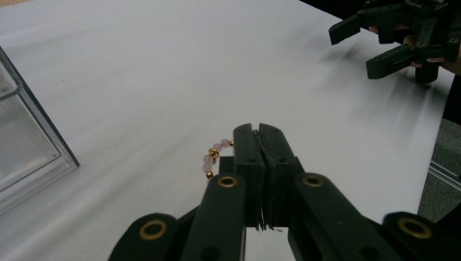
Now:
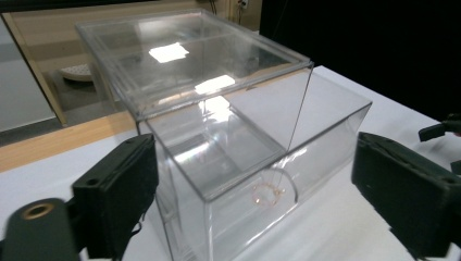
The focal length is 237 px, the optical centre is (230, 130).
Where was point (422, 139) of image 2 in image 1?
[334, 41]
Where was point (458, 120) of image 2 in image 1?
[377, 6]
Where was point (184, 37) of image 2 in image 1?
out of view
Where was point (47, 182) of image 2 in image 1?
out of view
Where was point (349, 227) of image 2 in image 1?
hidden
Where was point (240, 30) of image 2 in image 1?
out of view
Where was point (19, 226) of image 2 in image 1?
on the gripper
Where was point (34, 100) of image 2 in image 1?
out of view
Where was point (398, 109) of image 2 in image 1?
[310, 12]
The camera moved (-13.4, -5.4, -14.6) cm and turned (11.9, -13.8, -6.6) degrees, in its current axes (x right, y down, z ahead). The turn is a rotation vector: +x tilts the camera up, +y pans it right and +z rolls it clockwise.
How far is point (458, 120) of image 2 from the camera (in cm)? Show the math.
Match in image 1: (377, 6)
Lens distortion: small
With the camera's turn undone = (377, 6) rotated by (-11.9, 13.8, 6.6) degrees = (467, 67)
Shift in y = 67 - 120 = -53 px
Pixels from centre = 67 - 130 = -63 px
Depth = (focal length × move down - pixels from centre × move ahead) / shift = (237 × (-5.4) - (-63) × (-14.6)) / (-53) = (-1279.8 - 919.8) / (-53) = -2199.6 / (-53) = 41.5 cm
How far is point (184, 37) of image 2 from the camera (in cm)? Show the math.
Match in image 1: out of view, so can't triangulate
Depth by eye ≈ 22.9 cm
